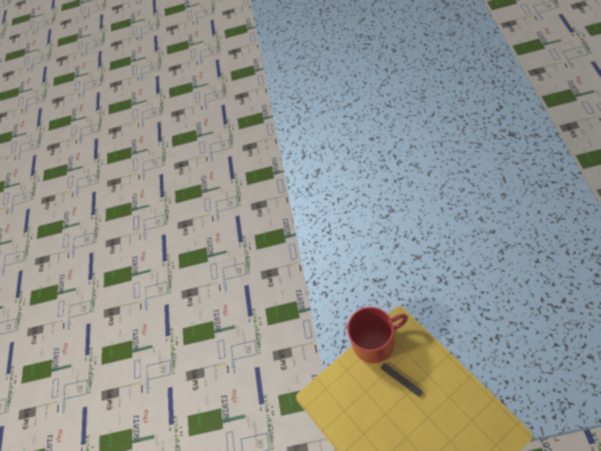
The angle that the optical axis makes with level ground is 58 deg.
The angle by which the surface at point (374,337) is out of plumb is 90 deg.
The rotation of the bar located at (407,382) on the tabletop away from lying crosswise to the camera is 40 deg.
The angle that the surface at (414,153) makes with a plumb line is 90 deg.
